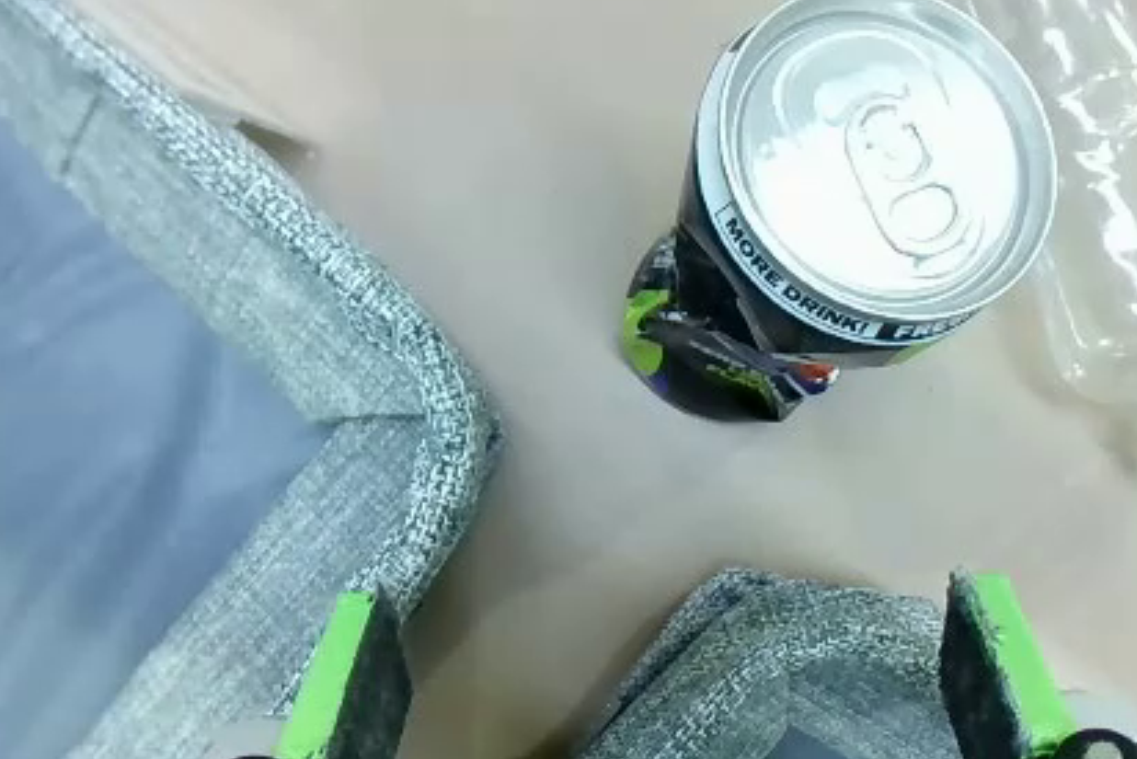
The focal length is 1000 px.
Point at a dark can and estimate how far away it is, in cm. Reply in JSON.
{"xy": [870, 189], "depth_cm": 14.1}
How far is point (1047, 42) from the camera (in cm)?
23.7
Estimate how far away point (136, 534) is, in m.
0.230
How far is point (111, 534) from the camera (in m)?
0.229
